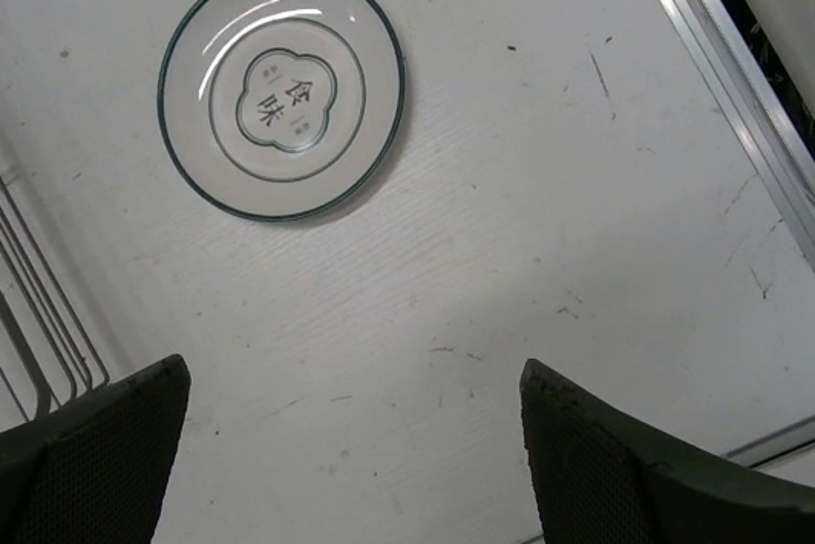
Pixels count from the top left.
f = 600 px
<question>For the next grasp on the white plate near <282, 71>, shift left or shift right? Tell me briefly.</question>
<answer>Confirmed: left.</answer>
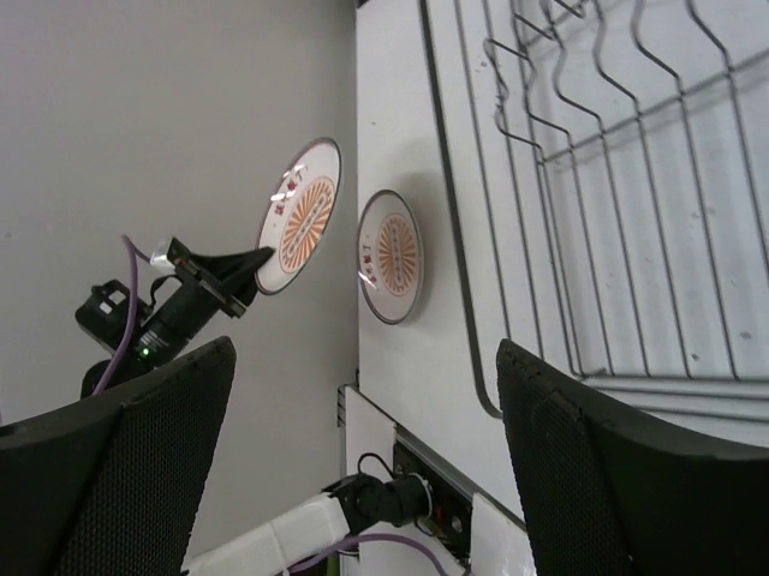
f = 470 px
<question>For the next grasp on the rack near <633, 102>, shift left or shift right? Tell me briefly.</question>
<answer>Confirmed: right.</answer>
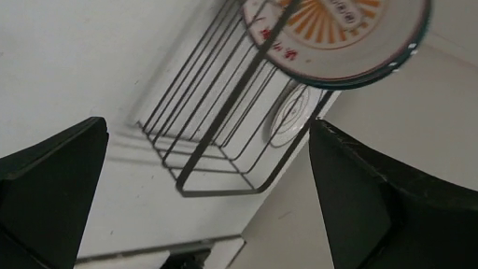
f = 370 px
<question>For the next grasp on the plate near <358, 25>, shift left or shift right? Tell me briefly.</question>
<answer>Confirmed: right.</answer>
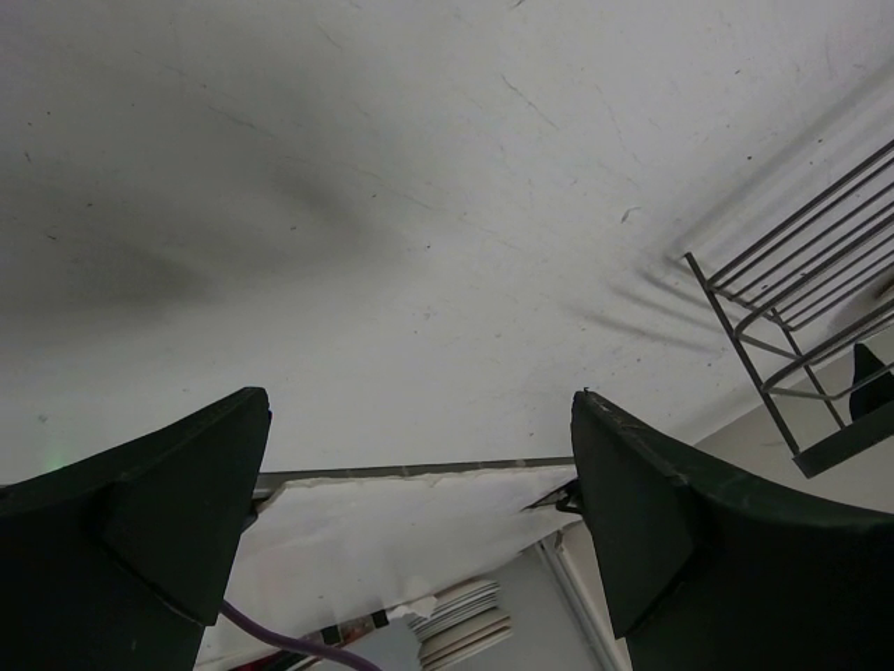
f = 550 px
<question>For the next grasp on the dish rack near <840, 238>, shift left or shift right? Tell me briefly.</question>
<answer>Confirmed: right.</answer>
